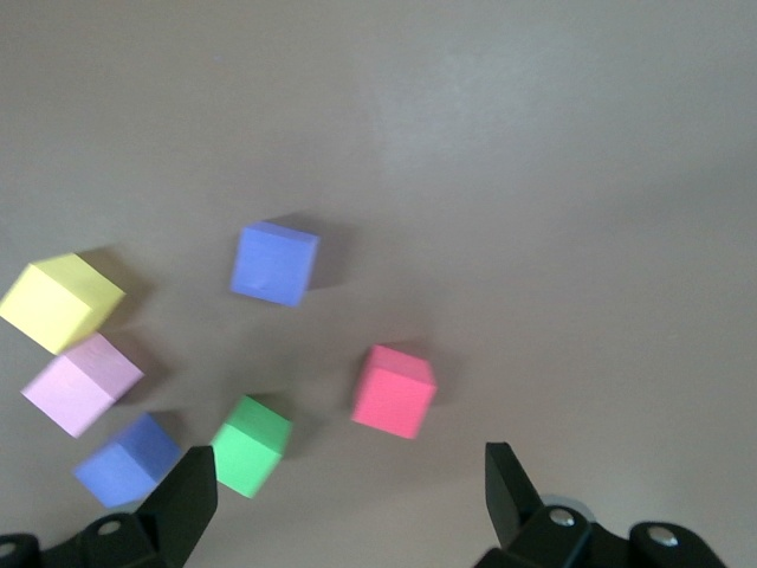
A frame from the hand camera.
1. If a printer prints this photo starting from its top edge, which of the green block located at <248, 444> or the purple cube located at <275, 263> gets printed first?
A: the purple cube
B: the green block
A
2. If you nudge a selection box from the pink block located at <398, 385> to the green block located at <248, 444> on this image using arrow keys, do you press right or left?
A: right
B: left
B
3. A guess about which side of the pink block located at <398, 385> the purple cube located at <275, 263> is on turned out correct. Which side was guessed, left or right?
A: left
B: right
A
4. If the image is revealed gradually from the bottom up, which of the pink block located at <398, 385> or the purple cube located at <275, 263> appears last?
A: the pink block
B: the purple cube
B
5. Suppose a bug flipped the camera feed horizontally. Would the purple cube located at <275, 263> then show up to the right or left of the purple block located at <127, 468>?
A: left
B: right
A
6. If the camera photo were rotated 360 degrees, which side of the purple block located at <127, 468> would the green block located at <248, 444> appear on: right or left?
A: left
B: right
B
